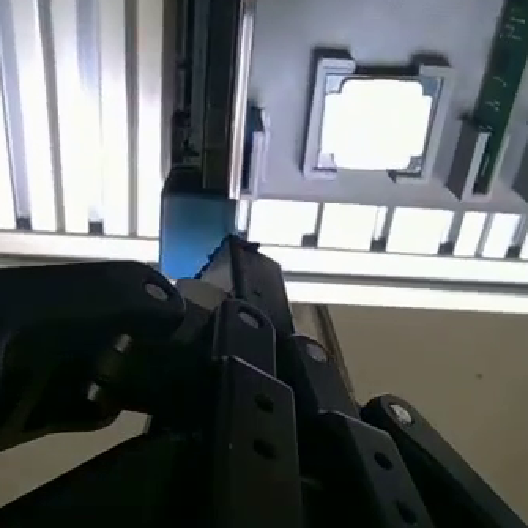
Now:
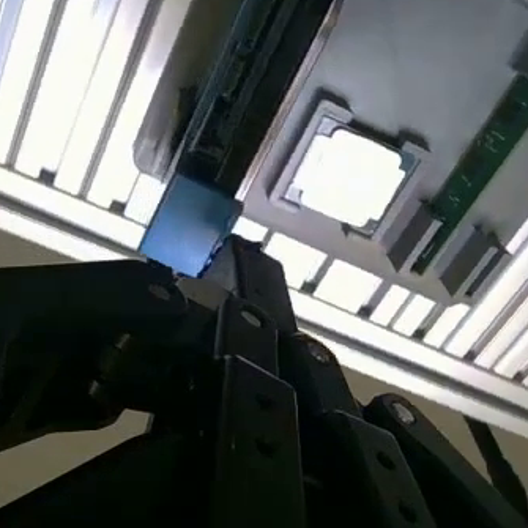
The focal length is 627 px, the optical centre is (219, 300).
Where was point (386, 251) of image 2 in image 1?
[443, 182]
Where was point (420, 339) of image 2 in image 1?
[515, 257]
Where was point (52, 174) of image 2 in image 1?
[99, 223]
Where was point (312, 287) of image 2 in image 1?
[382, 243]
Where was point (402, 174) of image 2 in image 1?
[429, 99]
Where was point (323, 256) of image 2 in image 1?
[382, 209]
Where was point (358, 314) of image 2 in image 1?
[439, 253]
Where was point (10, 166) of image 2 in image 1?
[60, 230]
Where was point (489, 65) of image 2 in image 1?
out of view
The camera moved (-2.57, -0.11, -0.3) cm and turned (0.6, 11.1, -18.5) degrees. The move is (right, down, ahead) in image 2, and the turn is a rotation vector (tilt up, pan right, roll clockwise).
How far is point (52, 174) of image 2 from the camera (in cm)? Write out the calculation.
Same point in image 1: (99, 223)
Lens distortion: small
Corrected for the turn = (99, 223) rotated by (-0.6, -11.1, 18.5) degrees = (1, 170)
Parallax in x = 1 − 52 = -51 px
Pixels from centre = 1 − 219 = -218 px
Depth = (focal length × move right − pixels from centre × move ahead) ÷ parallax = (627 × (-2.57) − (-218) × (-0.3)) ÷ (-51) = (-1611.39 − 65.4) ÷ (-51) = -1676.79 ÷ (-51) = 32.9 cm
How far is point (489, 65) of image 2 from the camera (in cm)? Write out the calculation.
Same point in image 1: out of view, so can't triangulate
Estimated depth ≈ 29.4 cm
